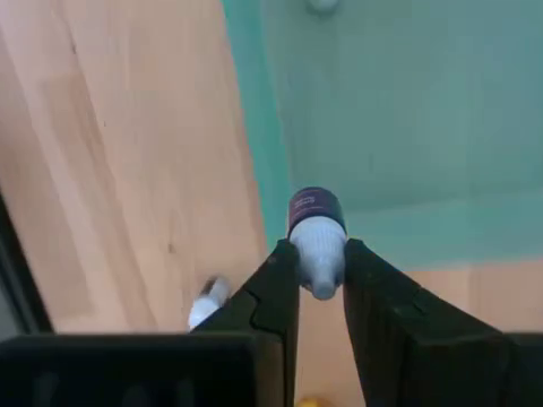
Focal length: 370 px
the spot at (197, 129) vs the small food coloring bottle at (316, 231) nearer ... small food coloring bottle at (316, 231)
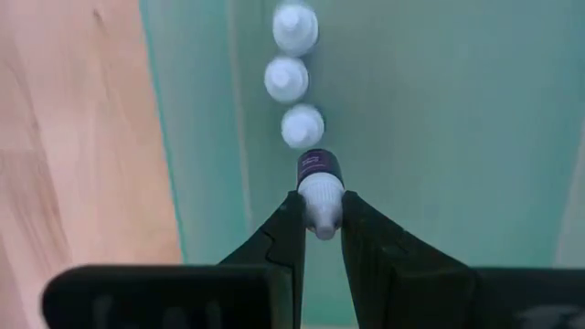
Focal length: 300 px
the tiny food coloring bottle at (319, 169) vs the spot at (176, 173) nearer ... tiny food coloring bottle at (319, 169)
